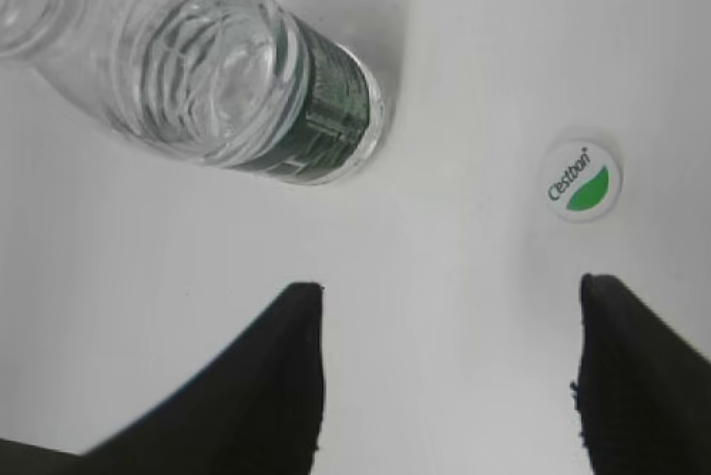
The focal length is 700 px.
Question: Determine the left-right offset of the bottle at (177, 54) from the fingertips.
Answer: 67 millimeters to the left

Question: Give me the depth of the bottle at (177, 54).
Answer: Roughly 176 millimeters

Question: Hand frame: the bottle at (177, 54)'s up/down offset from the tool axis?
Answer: 31 millimeters up

